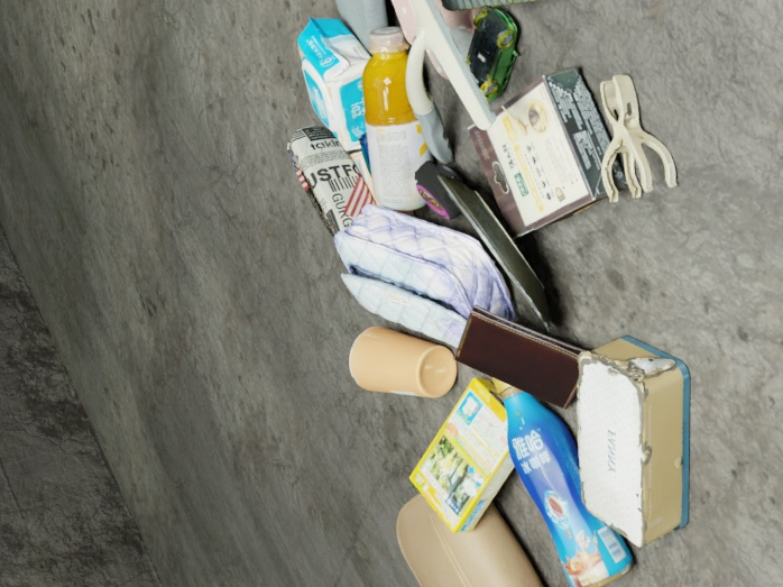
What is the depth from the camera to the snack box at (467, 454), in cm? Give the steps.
Opposite edges: (503, 405), (435, 512)
Physical size across the line of sight ≈ 13.5 cm
Size in the image = √((503 - 435)² + (512 - 405)²) = 127 px
Focal length ≈ 1030 px
Distance from the camera = focal length · physical size / size in the image = 1030 · 13.5 / 127 = 109.5 cm
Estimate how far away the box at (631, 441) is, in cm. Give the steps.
Opposite edges: (634, 338), (632, 544)
Physical size across the line of sight ≈ 18.1 cm
Size in the image = √((634 - 632)² + (544 - 338)²) = 206 px
Distance from the camera = focal length · physical size / size in the image = 1030 · 18.1 / 206 = 90.5 cm
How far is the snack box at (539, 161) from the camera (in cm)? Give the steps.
Opposite edges: (522, 94), (575, 212)
Physical size across the line of sight ≈ 11.4 cm
Size in the image = √((575 - 522)² + (212 - 94)²) = 129 px
Distance from the camera = focal length · physical size / size in the image = 1030 · 11.4 / 129 = 91.0 cm
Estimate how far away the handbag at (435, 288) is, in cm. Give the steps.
Opposite edges: (334, 234), (514, 318)
Physical size across the line of sight ≈ 20.6 cm
Size in the image = √((514 - 334)² + (318 - 234)²) = 199 px
Distance from the camera = focal length · physical size / size in the image = 1030 · 20.6 / 199 = 106.6 cm
